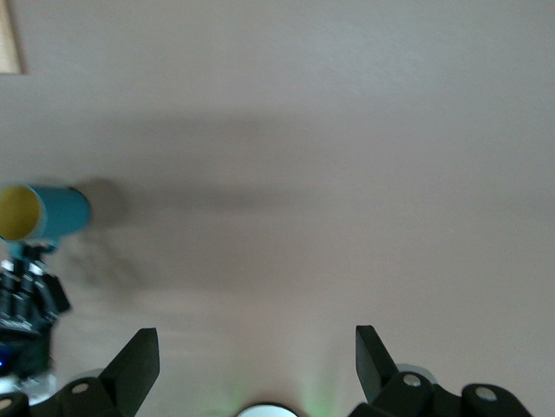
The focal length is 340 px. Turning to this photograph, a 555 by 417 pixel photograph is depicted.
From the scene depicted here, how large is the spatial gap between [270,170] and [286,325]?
11.16 inches

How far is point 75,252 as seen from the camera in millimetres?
574

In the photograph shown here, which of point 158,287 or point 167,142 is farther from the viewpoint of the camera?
point 158,287

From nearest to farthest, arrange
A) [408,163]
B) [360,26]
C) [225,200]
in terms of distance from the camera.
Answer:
[360,26], [408,163], [225,200]

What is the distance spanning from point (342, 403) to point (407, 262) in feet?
1.08

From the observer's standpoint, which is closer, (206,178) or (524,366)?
(206,178)

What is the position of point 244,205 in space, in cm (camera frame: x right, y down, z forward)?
(-5.6, -0.7, 52.7)

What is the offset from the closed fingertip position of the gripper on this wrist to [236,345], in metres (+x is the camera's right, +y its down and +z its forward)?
(-0.070, 0.192, 0.459)

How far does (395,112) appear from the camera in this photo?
46.8 centimetres

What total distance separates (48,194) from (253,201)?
287 millimetres

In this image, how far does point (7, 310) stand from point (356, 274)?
49.2 cm

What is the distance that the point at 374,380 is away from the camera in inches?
4.68

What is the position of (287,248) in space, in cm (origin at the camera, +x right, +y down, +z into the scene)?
(1.3, 6.2, 54.9)

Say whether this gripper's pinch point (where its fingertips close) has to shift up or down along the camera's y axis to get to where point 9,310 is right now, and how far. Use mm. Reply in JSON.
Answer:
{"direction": "down", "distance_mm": 67}

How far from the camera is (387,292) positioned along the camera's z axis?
567mm

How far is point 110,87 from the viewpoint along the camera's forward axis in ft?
1.57

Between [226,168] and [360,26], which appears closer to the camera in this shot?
[360,26]

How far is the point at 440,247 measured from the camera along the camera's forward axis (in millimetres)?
534

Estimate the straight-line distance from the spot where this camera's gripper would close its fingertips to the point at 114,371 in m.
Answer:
0.07

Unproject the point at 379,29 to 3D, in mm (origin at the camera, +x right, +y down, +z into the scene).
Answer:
(130, -235, 434)

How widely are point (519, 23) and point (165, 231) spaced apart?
1.894 feet

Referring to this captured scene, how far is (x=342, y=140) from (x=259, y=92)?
13.6 cm

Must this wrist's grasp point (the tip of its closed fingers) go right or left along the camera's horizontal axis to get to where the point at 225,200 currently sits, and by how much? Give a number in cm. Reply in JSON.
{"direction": "left", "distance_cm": 7.5}

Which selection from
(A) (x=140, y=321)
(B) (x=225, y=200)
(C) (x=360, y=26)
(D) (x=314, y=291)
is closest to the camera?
(C) (x=360, y=26)

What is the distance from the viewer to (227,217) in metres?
0.54

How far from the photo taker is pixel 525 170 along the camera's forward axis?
1.590 ft

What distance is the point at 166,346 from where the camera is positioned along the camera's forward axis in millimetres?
633
